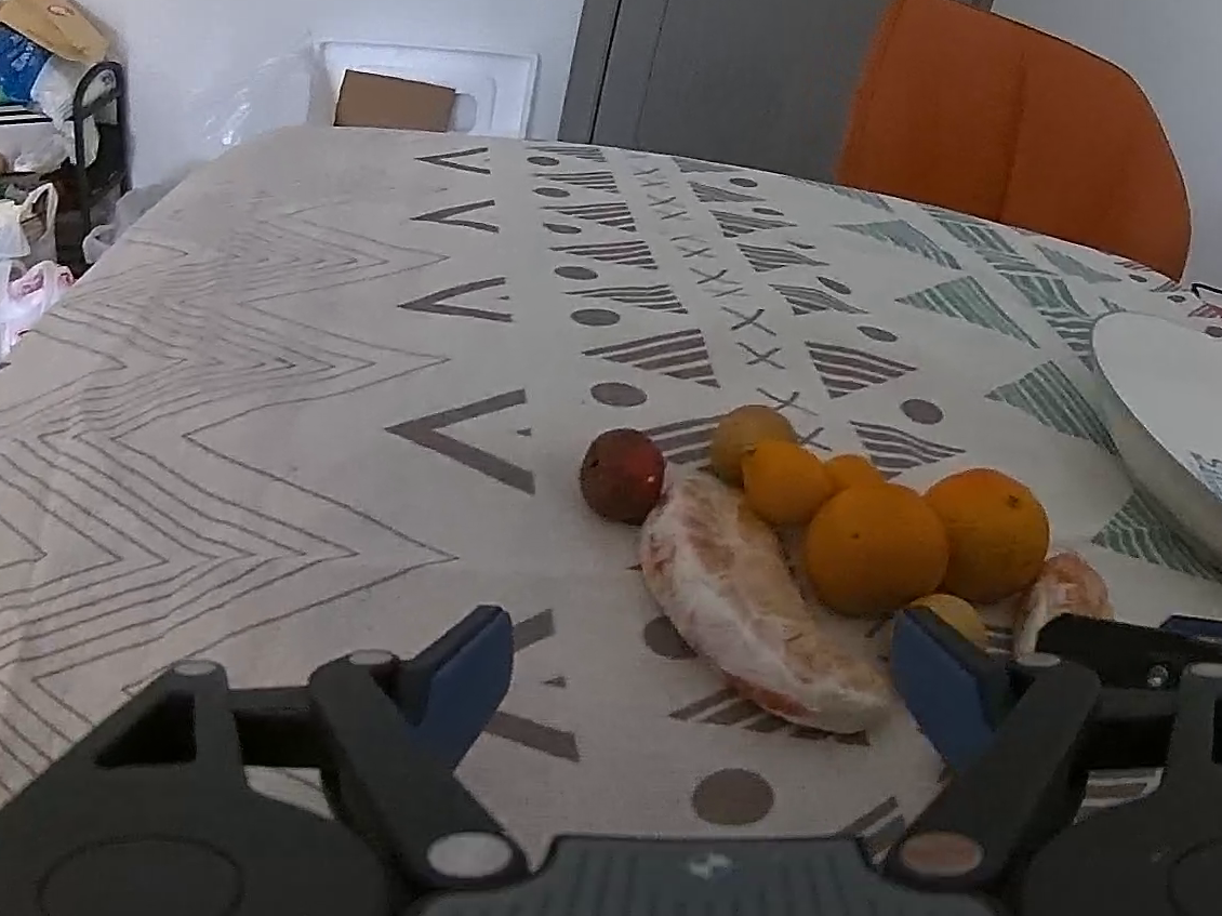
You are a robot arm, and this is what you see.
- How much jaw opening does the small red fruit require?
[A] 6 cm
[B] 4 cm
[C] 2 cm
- C
